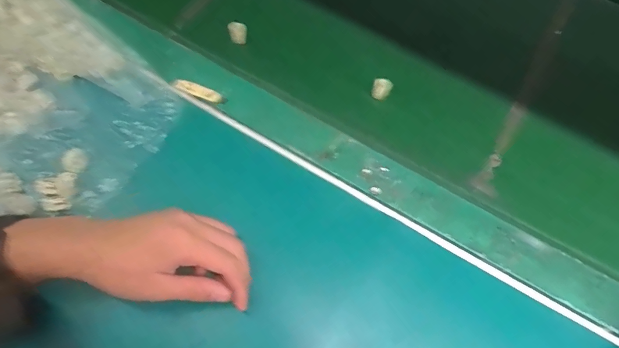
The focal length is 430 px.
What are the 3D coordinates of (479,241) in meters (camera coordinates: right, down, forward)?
(0.173, 0.069, 0.442)

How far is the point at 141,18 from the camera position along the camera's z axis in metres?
0.530

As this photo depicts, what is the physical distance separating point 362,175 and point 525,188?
1.254ft

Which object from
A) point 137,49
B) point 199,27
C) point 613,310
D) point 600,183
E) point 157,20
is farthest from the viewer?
point 600,183

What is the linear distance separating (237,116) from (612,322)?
0.425 metres

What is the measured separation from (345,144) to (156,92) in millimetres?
202

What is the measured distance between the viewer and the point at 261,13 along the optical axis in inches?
26.13

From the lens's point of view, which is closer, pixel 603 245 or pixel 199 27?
pixel 199 27

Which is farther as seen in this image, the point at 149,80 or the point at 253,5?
the point at 253,5

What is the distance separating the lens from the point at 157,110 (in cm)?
44.8

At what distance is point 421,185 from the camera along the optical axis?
18.07 inches

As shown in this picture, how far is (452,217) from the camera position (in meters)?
0.449

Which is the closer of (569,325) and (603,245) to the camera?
(569,325)

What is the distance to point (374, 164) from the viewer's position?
464 mm

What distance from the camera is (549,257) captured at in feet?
1.436

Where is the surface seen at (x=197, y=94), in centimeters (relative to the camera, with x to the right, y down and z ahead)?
(-12.3, -8.7, 47.6)

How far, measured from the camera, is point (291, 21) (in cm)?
70.5

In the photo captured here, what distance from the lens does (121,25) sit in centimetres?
45.7

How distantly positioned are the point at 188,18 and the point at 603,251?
74.7 centimetres

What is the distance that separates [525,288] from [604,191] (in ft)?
1.265

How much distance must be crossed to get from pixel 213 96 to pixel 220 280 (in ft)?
0.691

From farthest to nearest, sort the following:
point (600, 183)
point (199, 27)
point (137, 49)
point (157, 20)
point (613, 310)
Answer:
point (600, 183), point (199, 27), point (157, 20), point (137, 49), point (613, 310)

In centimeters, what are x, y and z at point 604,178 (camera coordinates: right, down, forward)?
(47.3, 0.7, 69.4)
